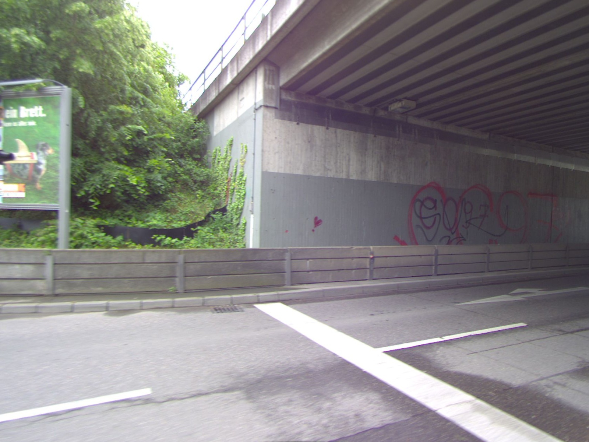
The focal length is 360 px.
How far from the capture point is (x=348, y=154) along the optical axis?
11.0m

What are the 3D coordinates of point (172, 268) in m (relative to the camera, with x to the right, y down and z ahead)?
(-2.22, 0.83, 6.67)

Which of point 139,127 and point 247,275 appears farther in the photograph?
point 139,127

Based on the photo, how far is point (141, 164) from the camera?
41.2 feet

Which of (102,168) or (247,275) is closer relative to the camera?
(247,275)

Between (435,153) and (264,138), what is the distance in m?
6.48

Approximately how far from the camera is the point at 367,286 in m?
7.97

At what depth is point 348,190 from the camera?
1102 cm

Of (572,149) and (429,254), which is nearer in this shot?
(429,254)

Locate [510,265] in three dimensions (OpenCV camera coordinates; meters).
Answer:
(6.62, 1.32, 10.99)

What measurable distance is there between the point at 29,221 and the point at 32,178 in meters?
1.72

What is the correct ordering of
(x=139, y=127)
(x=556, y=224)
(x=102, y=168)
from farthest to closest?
(x=556, y=224), (x=139, y=127), (x=102, y=168)

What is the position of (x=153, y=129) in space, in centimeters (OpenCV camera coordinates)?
(-488, -304, 1267)

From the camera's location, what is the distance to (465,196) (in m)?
13.6

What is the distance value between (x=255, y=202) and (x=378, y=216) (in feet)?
13.7

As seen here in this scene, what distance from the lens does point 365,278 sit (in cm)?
825

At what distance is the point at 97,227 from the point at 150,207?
207 centimetres

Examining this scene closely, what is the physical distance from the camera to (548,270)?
11.2 m

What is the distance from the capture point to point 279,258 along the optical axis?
24.5 ft

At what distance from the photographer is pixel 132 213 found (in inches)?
427

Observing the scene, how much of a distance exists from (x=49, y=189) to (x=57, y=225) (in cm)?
89

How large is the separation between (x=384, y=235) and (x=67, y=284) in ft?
28.7

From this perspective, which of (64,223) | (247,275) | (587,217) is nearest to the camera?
(247,275)
